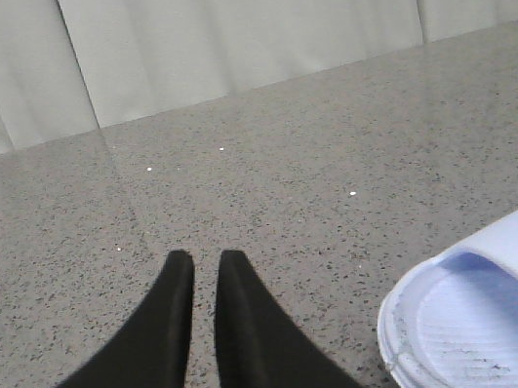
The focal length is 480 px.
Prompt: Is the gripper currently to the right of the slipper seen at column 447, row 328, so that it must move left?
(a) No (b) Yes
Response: a

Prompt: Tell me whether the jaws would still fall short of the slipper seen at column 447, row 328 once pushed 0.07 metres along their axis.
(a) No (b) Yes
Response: a

